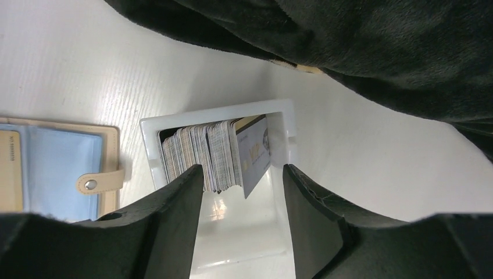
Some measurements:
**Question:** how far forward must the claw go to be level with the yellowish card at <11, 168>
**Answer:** Around 0.056 m to go.

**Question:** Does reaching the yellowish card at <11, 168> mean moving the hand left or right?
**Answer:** Left.

